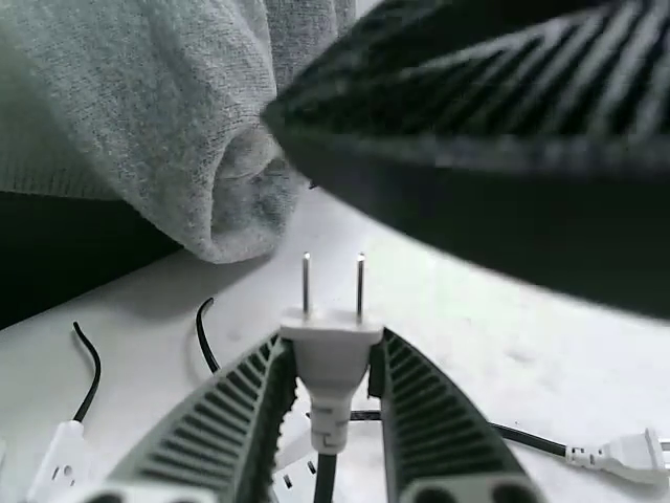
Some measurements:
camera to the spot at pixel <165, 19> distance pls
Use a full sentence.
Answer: The range from the camera to the spot at pixel <165, 19> is 31 centimetres.
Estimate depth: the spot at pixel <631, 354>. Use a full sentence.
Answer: The distance from the camera to the spot at pixel <631, 354> is 26 centimetres.
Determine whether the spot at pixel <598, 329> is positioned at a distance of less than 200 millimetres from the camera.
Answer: no
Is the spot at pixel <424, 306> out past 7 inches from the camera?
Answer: yes
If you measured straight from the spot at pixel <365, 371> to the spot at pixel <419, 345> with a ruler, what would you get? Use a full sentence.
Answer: The Euclidean distance from the spot at pixel <365, 371> to the spot at pixel <419, 345> measures 18 centimetres.
